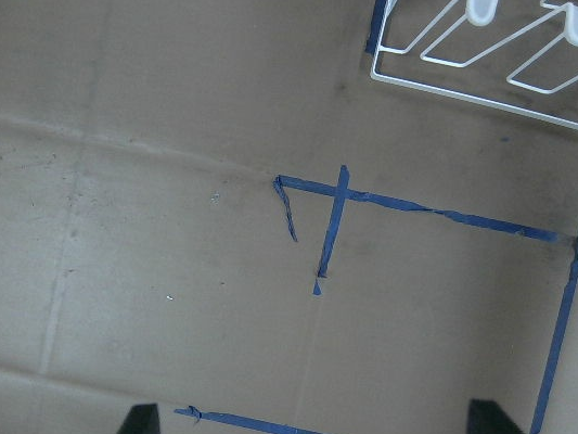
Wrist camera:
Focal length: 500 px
How far from the camera would you say the spot at pixel column 302, row 109 is? Roughly is fine. 0.49 m
How far off is the spot at pixel column 498, row 217 from the spot at pixel column 298, row 21? Roughly is fine. 0.27 m
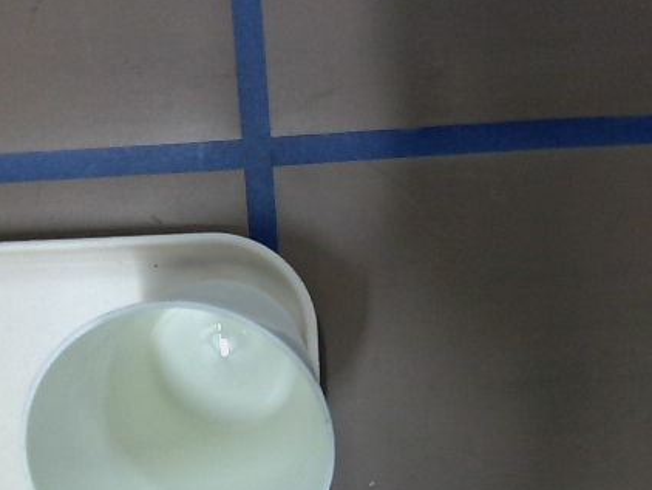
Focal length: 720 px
How far from the camera would you say the spot at pixel column 247, row 343 is? Roughly is fine. 0.25 m
How far off is the spot at pixel column 88, row 243 from the spot at pixel column 3, row 275? Roughly is fine. 0.04 m
